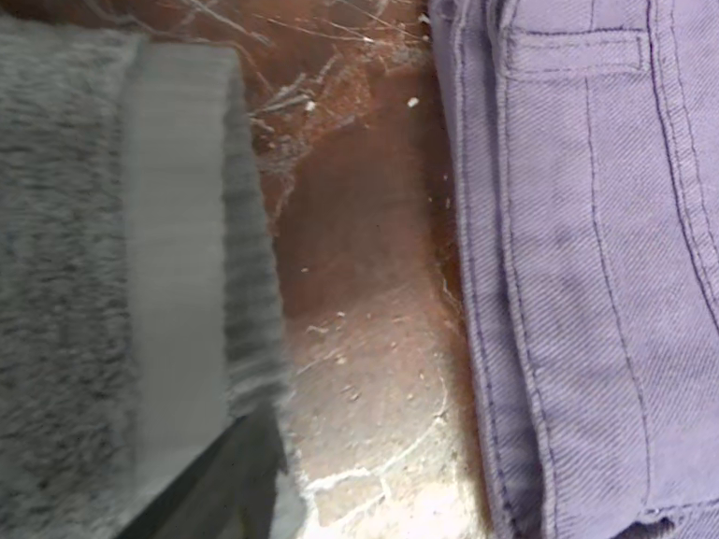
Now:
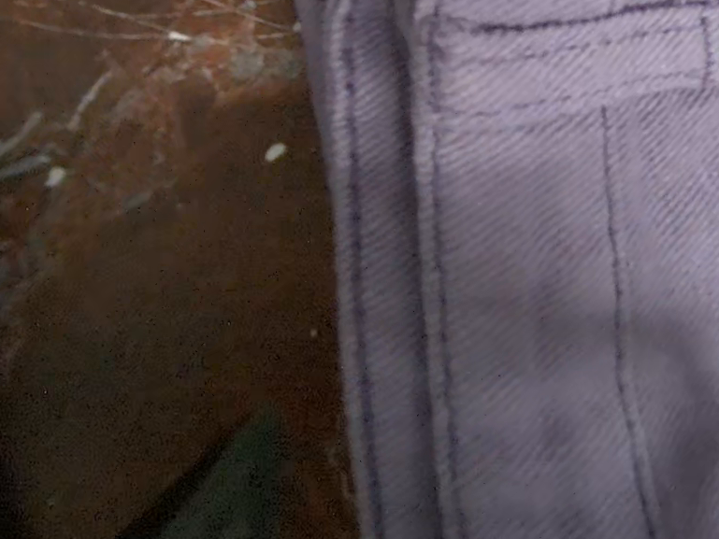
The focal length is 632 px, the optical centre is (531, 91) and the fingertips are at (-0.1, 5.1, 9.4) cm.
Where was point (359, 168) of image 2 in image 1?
[466, 102]
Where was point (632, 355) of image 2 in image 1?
[600, 207]
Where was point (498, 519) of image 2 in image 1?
[533, 276]
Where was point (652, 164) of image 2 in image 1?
[611, 111]
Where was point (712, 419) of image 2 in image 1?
[643, 246]
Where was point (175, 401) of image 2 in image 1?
[362, 225]
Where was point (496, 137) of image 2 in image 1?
[535, 85]
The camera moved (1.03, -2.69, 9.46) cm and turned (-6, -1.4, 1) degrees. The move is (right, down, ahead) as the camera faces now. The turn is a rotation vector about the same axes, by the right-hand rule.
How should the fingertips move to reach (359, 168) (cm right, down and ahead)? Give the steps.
Same point in image 1: (466, 102)
Lens distortion: small
With the camera's turn undone = (466, 102) rotated by (6, 1.4, -1) degrees = (481, 37)
Disparity in y = 37 - 168 = -131 px
Pixels from centre = 37 - 91 = -54 px
Depth = (focal length * move down - pixels from centre * move ahead) / disparity = (632 * (-2.69) - (-54) * 9.46) / (-131) = (-1700.08 - (-510.84)) / (-131) = -1189.24 / (-131) = 9.1 cm
Right of the camera = (x - centre x) * depth / focal length = (359 - 531) * 9.1 / 632 = -2.5 cm
Down from the camera = (y - centre y) * depth / focal length = (168 - 91) * 9.1 / 632 = 1.1 cm
From the fingertips = (right, down, depth) - fingertips = (-2.5, 1.1, 9.1) - (-0.1, 5.1, 9.4) = (-2.4, -4.0, -0.3) cm
Between the fingers? no
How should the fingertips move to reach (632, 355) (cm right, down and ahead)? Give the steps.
Same point in image 1: (600, 207)
Lens distortion: small
With the camera's turn undone = (600, 207) rotated by (6, 1.4, -1) degrees = (616, 139)
Disparity in y = 139 - 355 = -216 px
Pixels from centre = 139 - 91 = 48 px
Depth = (focal length * move down - pixels from centre * move ahead) / disparity = (632 * (-2.69) - 48 * 9.46) / (-216) = (-1700.08 - 454.08) / (-216) = -2154.16 / (-216) = 10.0 cm
Right of the camera: about 1.6 cm
Down from the camera: about 3.9 cm
From the fingertips = (right, down, depth) - fingertips = (1.6, 3.9, 10.0) - (-0.1, 5.1, 9.4) = (1.7, -1.2, 0.6) cm
Between the fingers? maybe
